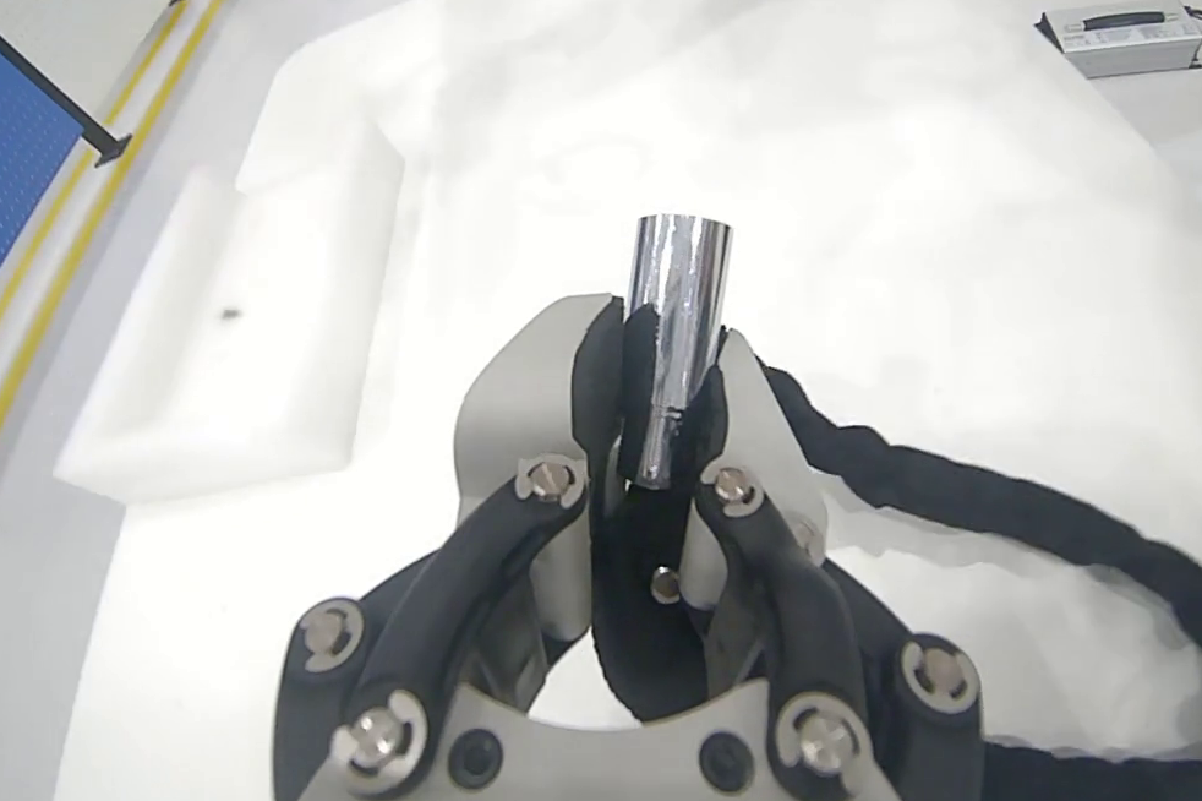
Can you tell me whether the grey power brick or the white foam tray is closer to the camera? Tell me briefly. The white foam tray.
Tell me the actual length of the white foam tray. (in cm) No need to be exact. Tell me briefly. It's 26 cm long.
